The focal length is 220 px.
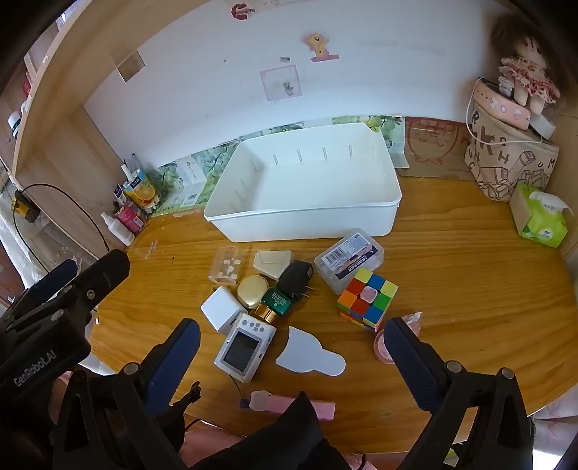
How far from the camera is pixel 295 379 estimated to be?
255mm

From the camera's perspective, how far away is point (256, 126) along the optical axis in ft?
1.370

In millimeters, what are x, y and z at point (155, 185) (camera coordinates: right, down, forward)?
(-438, -225, 591)

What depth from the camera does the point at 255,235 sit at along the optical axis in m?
0.367

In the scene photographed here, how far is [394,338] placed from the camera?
0.093 metres

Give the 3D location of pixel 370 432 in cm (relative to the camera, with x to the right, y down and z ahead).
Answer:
(9.4, 21.1, 19.3)

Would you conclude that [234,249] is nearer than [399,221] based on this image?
No

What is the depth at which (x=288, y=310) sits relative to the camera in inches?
11.22

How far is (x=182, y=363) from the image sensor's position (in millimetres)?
84

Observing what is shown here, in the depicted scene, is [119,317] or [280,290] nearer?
[280,290]

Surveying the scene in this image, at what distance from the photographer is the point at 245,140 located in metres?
0.446

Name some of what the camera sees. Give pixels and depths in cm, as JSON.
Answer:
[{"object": "desk", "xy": [469, 274], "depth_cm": 25.5}]

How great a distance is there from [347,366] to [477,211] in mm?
352

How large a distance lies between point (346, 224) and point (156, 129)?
1.678 ft

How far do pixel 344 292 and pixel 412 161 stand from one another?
0.346 m

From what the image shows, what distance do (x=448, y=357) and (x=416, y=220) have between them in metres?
0.222

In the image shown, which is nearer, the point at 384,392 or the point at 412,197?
the point at 384,392

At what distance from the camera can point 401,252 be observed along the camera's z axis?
307mm
